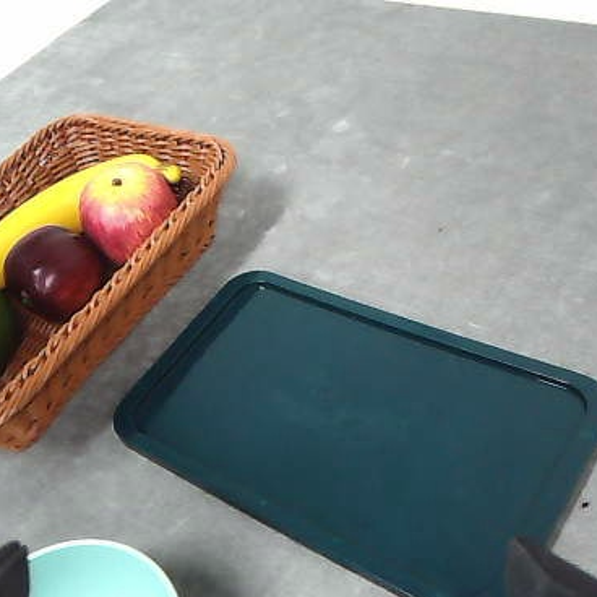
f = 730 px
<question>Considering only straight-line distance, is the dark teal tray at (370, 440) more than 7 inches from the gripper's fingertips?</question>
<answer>Yes.</answer>
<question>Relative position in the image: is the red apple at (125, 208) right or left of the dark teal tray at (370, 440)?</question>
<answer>left</answer>
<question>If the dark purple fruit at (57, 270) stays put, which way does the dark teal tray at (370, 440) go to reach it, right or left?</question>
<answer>left</answer>
